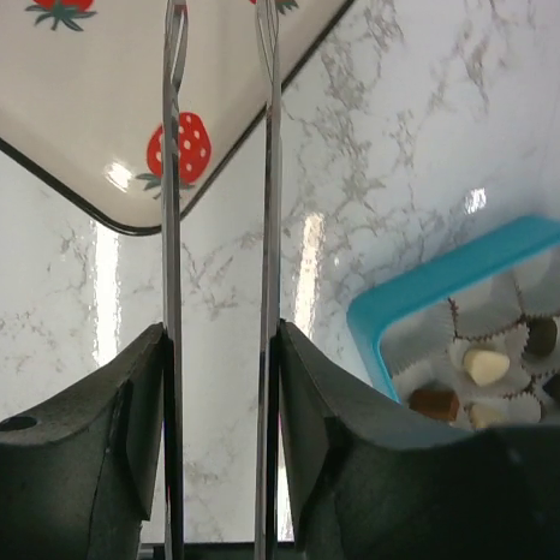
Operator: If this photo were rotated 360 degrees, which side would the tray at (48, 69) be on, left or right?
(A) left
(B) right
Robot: (A)
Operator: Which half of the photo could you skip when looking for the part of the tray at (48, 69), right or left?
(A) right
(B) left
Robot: (A)
